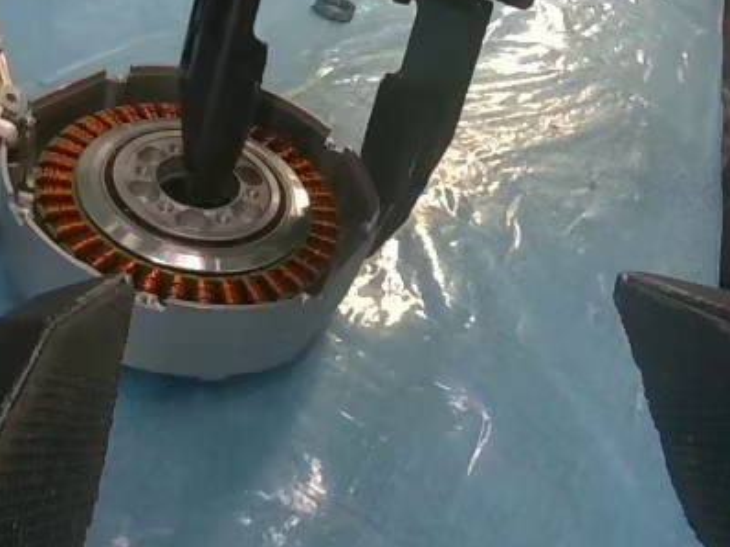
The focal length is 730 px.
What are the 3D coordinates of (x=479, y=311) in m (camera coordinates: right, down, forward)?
(0.037, 0.012, 0.239)

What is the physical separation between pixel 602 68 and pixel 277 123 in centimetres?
28.3

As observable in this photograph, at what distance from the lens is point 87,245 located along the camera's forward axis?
160 millimetres

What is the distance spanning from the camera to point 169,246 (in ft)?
0.553

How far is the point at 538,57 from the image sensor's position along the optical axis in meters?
0.408

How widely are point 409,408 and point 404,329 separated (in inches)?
1.12

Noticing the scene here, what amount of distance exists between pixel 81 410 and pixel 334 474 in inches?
4.13

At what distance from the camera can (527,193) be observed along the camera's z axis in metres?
0.302

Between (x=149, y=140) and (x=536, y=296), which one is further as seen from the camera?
(x=536, y=296)

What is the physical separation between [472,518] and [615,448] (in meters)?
0.058

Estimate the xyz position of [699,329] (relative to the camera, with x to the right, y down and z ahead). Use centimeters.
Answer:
(3.7, 0.6, 8.4)

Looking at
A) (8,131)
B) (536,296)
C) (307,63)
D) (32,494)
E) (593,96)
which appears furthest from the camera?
(593,96)

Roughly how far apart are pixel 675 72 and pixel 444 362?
13.49 inches

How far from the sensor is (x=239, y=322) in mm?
165

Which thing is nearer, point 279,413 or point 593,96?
point 279,413

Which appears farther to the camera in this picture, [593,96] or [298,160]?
[593,96]

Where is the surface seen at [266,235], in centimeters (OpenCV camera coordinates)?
(-2.5, -0.9, 18.4)

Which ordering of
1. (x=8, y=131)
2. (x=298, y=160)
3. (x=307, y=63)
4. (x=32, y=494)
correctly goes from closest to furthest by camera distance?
(x=32, y=494), (x=8, y=131), (x=298, y=160), (x=307, y=63)

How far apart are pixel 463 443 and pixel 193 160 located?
0.103 m

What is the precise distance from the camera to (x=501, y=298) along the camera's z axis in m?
0.247

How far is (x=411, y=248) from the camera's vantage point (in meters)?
0.248

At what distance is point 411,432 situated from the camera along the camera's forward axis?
0.639 ft

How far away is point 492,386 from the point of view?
8.55 inches
